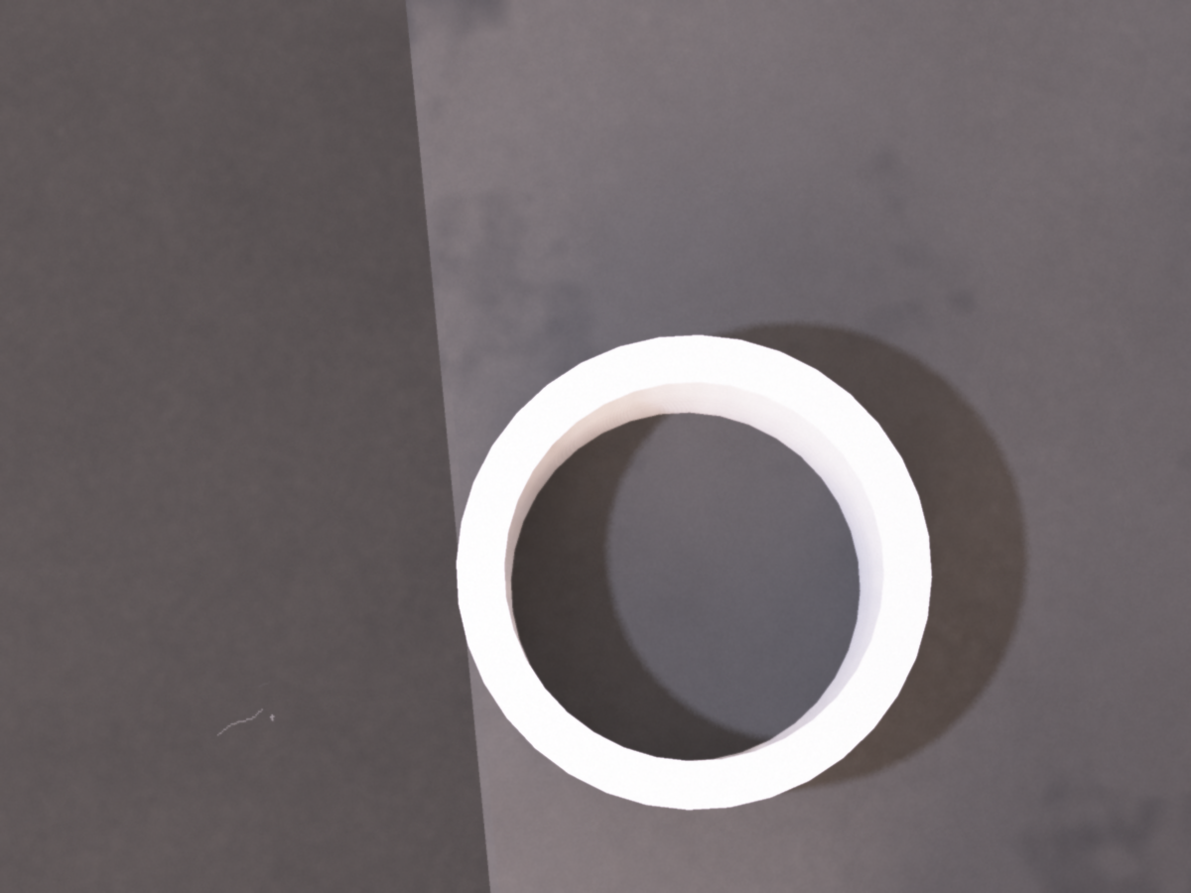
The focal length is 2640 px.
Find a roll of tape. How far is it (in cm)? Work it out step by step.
Position in the image: (776, 412)
Opposite edges: (482, 466), (905, 678)
Size in pixels = √((905 − 482)² + (678 − 466)²) = 473 px
Physical size ≈ 9.4 cm
Distance from the camera = focal length × physical size ÷ size in pixels = 2640 × 9.4 ÷ 473 = 52.5 cm
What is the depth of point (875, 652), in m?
0.525
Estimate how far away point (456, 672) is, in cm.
119.2
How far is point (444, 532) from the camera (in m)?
1.199
